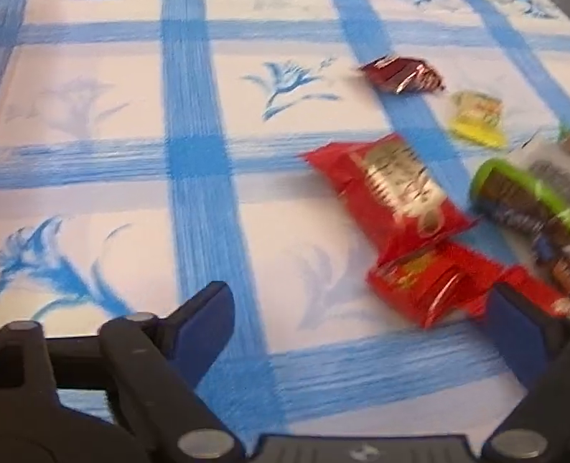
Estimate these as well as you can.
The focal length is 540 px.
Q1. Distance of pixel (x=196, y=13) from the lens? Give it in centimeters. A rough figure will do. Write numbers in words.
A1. Thirty-two centimetres

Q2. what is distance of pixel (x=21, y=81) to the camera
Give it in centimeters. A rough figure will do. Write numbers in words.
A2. Twenty-six centimetres

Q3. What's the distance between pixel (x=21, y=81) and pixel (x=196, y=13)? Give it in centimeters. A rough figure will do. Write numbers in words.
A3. Twelve centimetres

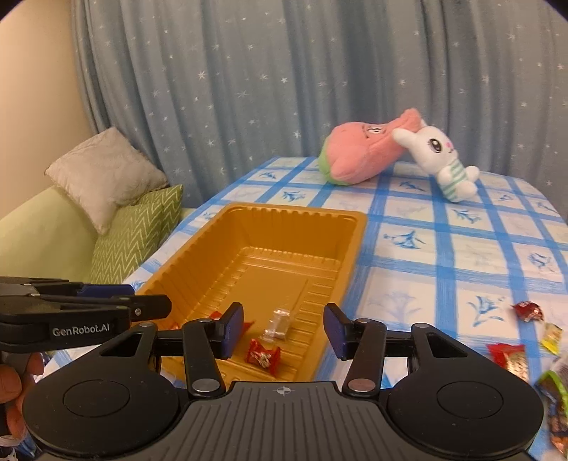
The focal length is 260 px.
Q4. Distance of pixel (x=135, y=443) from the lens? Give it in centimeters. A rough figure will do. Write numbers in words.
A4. Three centimetres

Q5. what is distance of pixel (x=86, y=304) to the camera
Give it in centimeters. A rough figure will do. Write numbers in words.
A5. Eleven centimetres

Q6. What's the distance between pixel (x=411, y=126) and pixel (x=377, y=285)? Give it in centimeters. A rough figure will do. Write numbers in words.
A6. Thirty-three centimetres

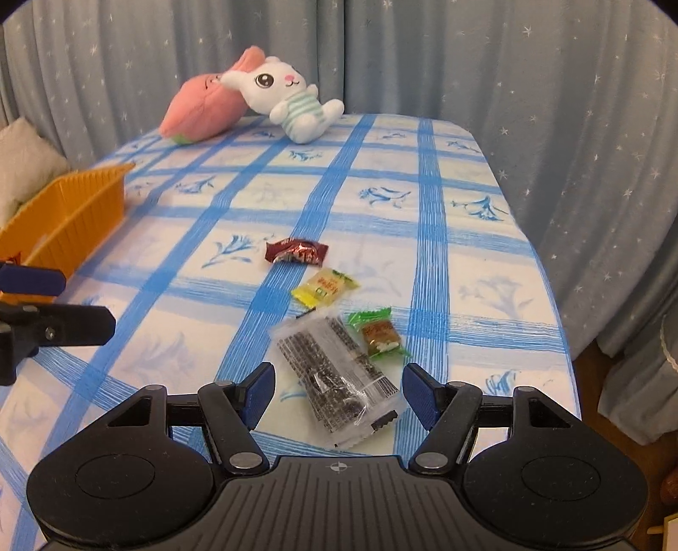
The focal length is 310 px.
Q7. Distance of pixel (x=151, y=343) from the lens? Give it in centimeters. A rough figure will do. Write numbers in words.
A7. Twenty-one centimetres

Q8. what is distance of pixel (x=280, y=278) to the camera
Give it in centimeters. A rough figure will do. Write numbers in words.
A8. Twenty-five centimetres

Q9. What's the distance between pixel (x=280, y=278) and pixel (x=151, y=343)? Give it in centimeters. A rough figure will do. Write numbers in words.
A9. Twelve centimetres

